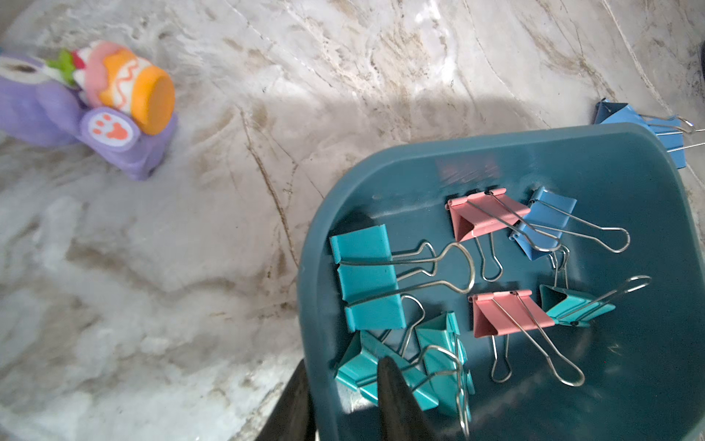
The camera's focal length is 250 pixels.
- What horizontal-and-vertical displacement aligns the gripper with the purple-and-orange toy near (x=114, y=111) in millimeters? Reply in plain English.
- Just 84 millimeters left and 83 millimeters up.
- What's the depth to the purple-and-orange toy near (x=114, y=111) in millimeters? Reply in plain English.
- 89 millimeters from the camera.
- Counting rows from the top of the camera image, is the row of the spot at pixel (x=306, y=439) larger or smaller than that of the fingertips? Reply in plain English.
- The row number is larger for the spot at pixel (x=306, y=439).
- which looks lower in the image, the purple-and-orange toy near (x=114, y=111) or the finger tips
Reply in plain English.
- The finger tips are lower in the image.
